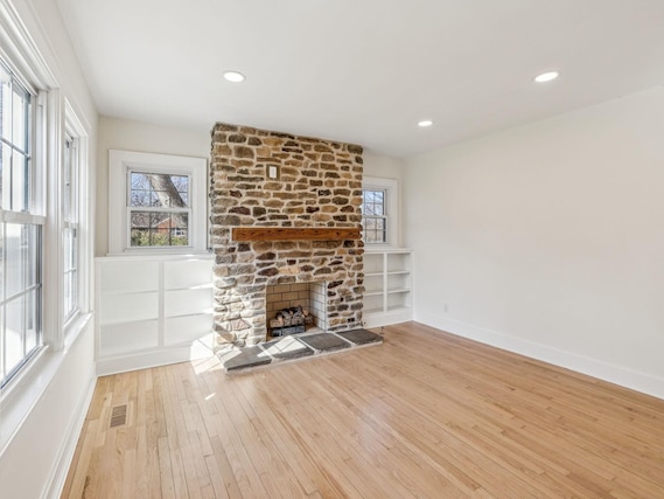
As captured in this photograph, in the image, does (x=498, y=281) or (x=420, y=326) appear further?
(x=420, y=326)

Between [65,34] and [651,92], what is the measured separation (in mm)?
4357

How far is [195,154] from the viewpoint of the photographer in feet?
13.0

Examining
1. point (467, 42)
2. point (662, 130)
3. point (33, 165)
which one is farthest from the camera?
point (662, 130)

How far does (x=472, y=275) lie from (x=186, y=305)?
352cm

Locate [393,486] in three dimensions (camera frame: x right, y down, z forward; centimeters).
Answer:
(34, 129, 186)

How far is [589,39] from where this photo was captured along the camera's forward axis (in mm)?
2144

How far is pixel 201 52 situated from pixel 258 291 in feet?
8.18

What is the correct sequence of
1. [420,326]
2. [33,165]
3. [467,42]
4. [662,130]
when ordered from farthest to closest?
[420,326] → [662,130] → [467,42] → [33,165]

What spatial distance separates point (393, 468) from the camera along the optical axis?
201cm

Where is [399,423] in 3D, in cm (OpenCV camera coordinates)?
(49, 126, 247)

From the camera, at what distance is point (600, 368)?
3.22m

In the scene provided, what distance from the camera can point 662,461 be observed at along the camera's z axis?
2.08 metres

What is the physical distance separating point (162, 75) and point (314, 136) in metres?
1.93

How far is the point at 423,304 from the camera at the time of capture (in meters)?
5.19

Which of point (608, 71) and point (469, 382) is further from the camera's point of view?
point (469, 382)

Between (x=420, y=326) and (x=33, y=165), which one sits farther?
(x=420, y=326)

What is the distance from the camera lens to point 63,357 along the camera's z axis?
190cm

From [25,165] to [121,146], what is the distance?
2.07 meters

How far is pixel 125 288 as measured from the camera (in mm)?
3568

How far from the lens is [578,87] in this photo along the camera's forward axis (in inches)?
111

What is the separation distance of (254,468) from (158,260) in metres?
2.35

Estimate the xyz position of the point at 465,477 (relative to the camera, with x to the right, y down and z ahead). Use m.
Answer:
(0.75, 1.29, 1.93)
